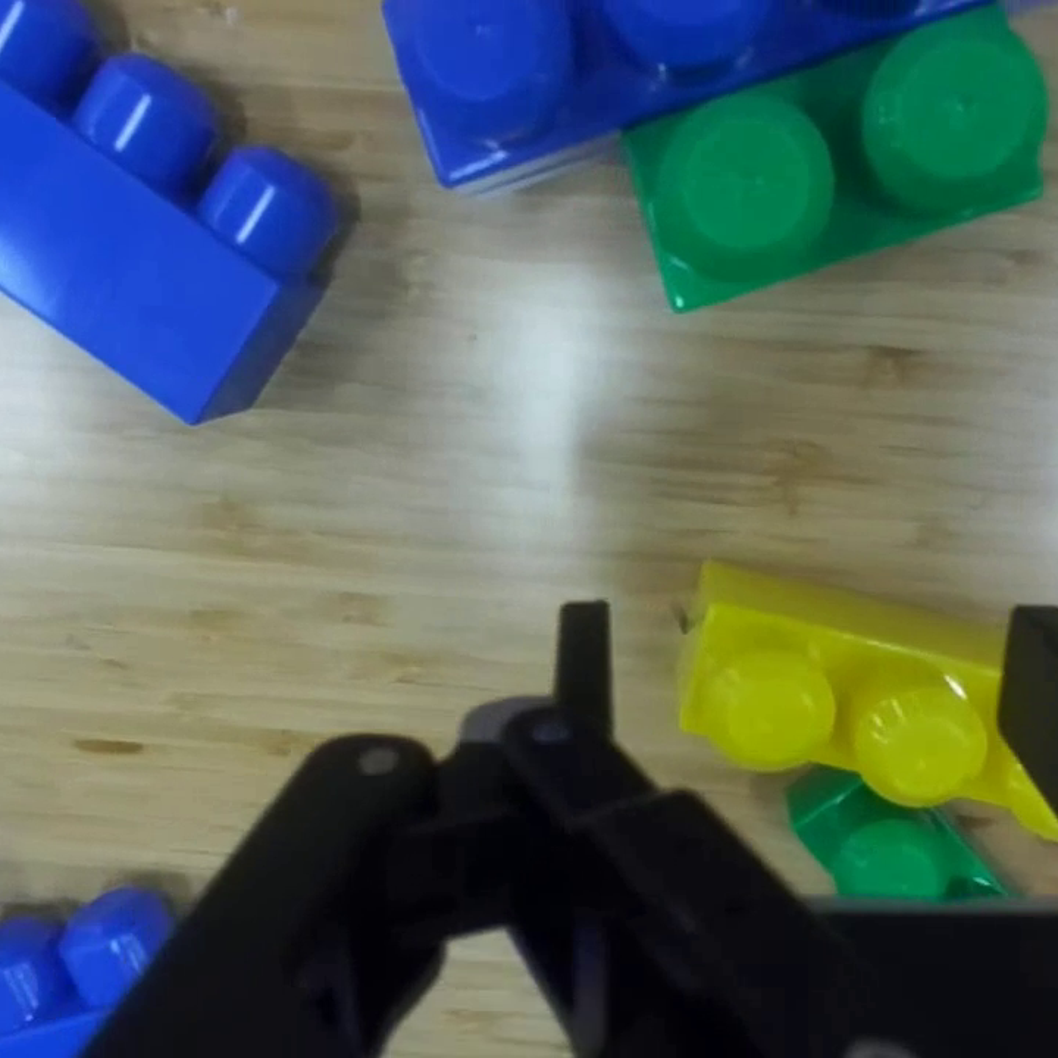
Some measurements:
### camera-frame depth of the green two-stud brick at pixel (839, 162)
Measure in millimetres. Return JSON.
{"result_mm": 164}

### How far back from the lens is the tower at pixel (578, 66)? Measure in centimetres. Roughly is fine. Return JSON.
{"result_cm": 16}

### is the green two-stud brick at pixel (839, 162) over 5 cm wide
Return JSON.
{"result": false}

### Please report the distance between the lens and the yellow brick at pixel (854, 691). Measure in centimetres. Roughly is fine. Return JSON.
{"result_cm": 22}

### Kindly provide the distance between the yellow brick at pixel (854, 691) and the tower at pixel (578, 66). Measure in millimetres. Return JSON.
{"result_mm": 130}

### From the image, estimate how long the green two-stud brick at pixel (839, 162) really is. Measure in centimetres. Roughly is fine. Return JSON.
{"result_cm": 6}

